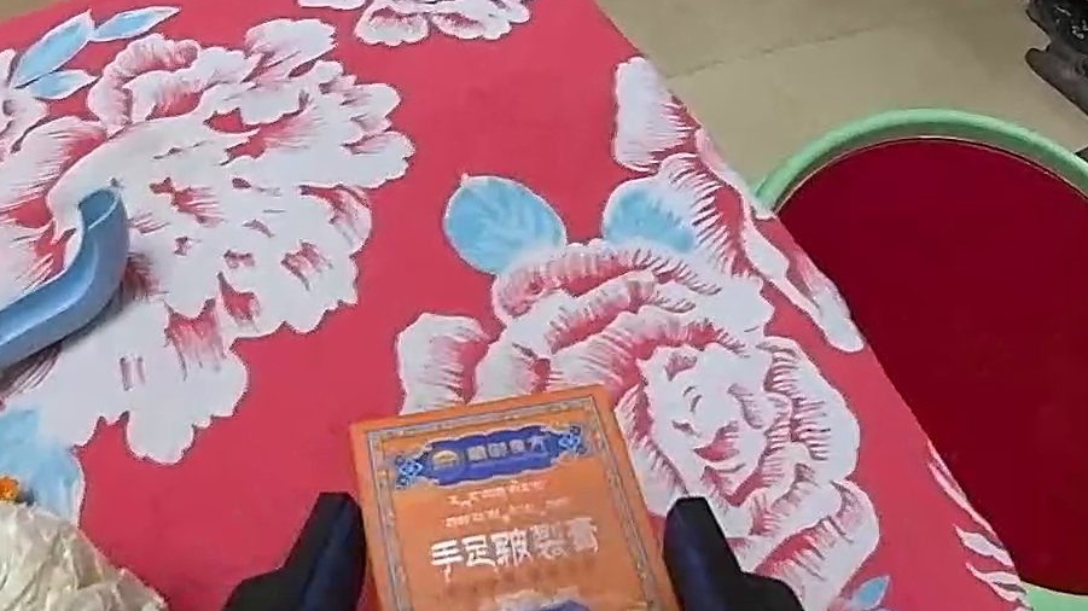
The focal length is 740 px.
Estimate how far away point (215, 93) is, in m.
0.234
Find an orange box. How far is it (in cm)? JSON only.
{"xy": [521, 562], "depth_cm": 9.8}
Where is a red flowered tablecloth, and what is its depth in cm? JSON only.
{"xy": [243, 103], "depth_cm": 23.0}
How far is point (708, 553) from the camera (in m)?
0.098
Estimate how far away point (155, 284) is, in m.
0.185
